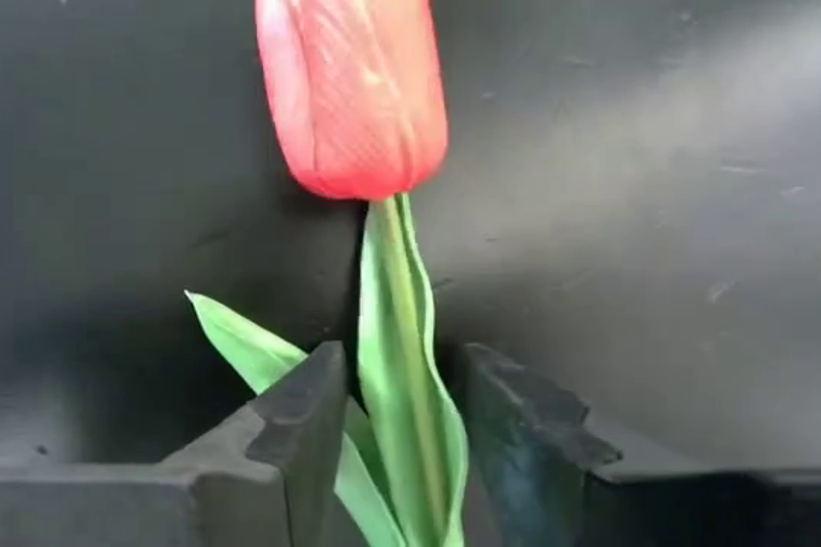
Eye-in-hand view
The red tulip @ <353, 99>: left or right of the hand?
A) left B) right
A
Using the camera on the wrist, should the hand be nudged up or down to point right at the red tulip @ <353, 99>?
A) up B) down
A
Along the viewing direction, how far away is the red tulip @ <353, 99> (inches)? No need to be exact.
3 inches.
